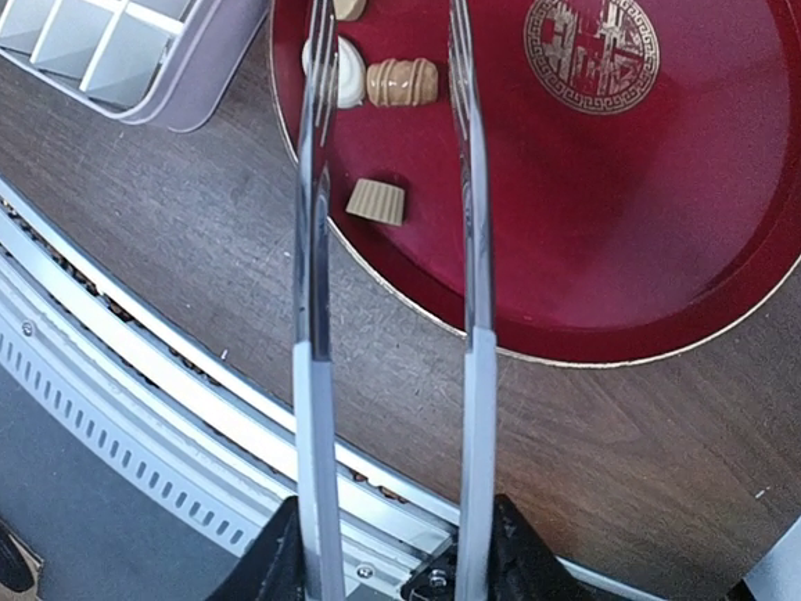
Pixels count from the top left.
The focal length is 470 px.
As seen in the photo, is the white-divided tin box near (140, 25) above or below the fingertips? Above
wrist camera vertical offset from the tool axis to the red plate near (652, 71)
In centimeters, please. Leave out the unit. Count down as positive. -9.7
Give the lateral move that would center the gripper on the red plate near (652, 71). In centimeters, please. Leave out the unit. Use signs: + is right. 12.6
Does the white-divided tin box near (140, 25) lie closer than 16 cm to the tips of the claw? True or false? False
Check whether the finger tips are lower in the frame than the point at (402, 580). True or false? False
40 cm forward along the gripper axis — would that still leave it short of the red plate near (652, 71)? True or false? False
